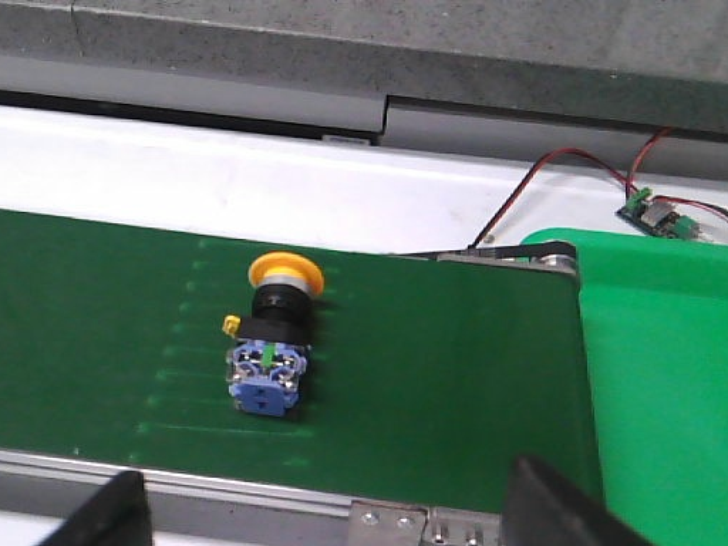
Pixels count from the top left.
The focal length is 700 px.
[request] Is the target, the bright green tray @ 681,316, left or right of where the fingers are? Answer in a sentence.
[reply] To center on the bright green tray @ 681,316, the arm must translate right.
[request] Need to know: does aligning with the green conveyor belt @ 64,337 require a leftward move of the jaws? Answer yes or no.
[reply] Yes.
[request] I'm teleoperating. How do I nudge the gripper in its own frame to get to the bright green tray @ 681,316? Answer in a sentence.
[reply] Measured from the fingertips in the gripper frame, the bright green tray @ 681,316 lies 22.9 cm right, 8.5 cm down and 33.6 cm forward.
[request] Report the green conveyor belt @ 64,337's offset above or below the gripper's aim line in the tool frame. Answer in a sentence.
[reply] The up/down offset of the green conveyor belt @ 64,337 from the tool axis, in the gripper's own frame, is 5.8 cm down.
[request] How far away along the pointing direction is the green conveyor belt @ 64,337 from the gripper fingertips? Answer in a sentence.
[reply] The axial distance from the jaws to the green conveyor belt @ 64,337 is 22.6 cm.
